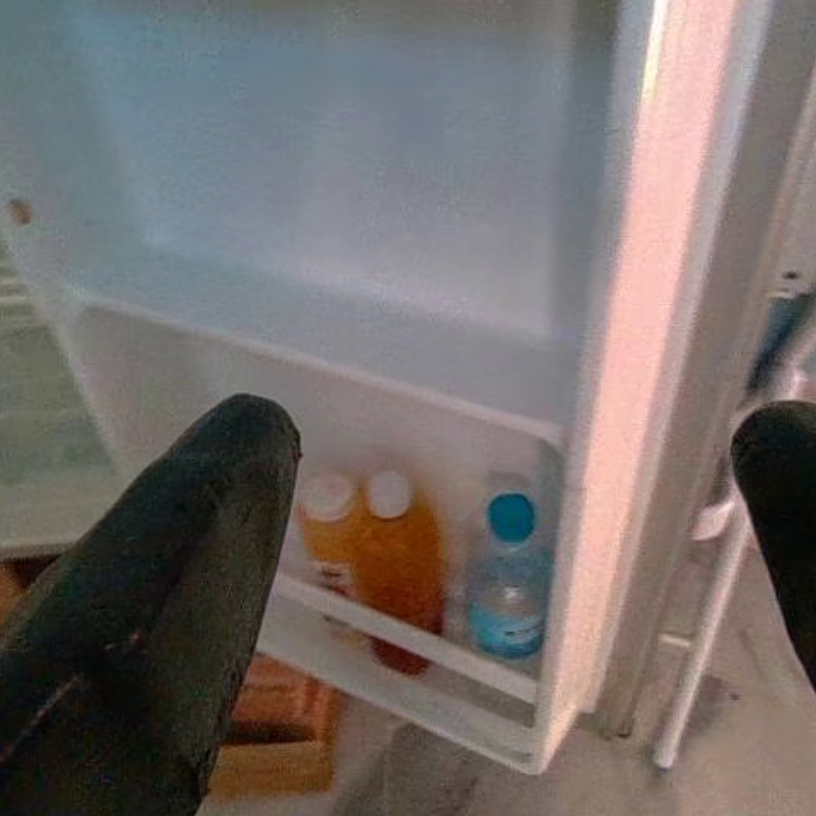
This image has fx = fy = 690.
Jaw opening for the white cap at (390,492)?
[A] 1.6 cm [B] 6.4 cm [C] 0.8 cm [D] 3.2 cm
D
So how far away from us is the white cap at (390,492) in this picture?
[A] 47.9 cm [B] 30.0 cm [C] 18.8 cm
A
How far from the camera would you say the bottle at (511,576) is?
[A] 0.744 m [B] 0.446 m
B
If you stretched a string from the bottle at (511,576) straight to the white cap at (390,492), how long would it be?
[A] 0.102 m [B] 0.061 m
A
